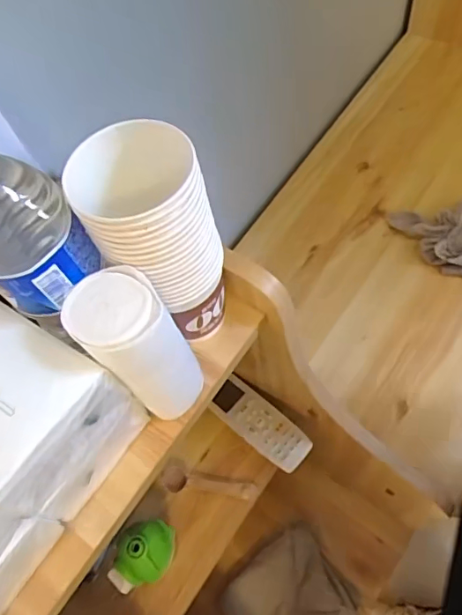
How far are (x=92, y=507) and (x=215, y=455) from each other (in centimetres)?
28.7

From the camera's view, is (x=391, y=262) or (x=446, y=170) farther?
(x=446, y=170)

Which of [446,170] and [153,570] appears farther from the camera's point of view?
[446,170]

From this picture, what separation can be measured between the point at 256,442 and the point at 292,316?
229 mm

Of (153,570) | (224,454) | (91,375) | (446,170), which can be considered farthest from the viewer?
(446,170)

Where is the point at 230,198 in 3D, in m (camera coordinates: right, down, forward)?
(-0.001, -0.197, 0.925)

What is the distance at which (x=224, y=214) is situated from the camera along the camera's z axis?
0.949 metres

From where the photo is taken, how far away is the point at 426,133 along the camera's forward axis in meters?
0.952

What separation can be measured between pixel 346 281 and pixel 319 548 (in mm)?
407

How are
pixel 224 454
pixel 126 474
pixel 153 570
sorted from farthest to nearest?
pixel 224 454 > pixel 153 570 > pixel 126 474

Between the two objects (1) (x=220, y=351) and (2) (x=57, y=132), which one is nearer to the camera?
(1) (x=220, y=351)

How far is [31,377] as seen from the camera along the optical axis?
284 millimetres

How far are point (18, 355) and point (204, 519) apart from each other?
366 mm

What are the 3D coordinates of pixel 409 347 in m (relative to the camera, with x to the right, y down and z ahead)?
(0.256, 0.058, 0.732)

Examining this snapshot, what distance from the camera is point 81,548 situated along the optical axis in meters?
0.347

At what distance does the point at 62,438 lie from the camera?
0.286 meters

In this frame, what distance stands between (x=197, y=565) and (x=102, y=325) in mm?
394

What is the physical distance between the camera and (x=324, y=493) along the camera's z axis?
2.599 ft

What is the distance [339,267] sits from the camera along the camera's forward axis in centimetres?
80.3

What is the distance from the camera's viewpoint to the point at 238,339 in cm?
40.6

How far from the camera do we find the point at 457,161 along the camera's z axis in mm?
940

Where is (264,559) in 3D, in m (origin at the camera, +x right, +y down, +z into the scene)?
(0.049, 0.363, 0.735)
